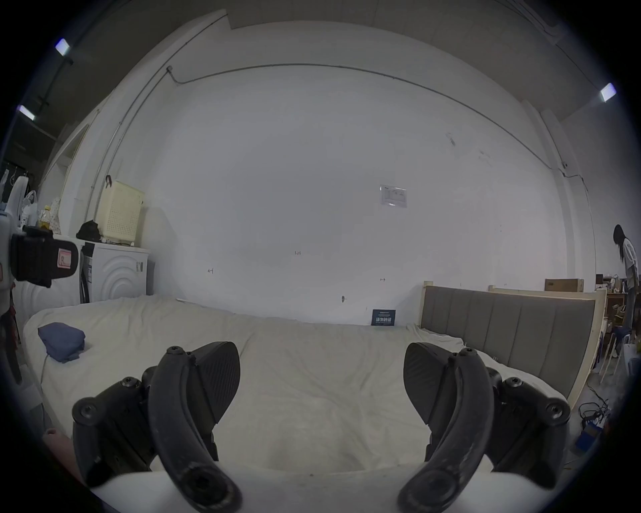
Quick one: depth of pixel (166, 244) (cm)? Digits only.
126.8
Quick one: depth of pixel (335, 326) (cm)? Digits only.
113.9
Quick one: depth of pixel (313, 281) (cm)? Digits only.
128.2
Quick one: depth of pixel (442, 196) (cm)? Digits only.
137.4
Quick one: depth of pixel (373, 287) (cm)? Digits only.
129.3
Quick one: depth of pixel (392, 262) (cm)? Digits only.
131.2
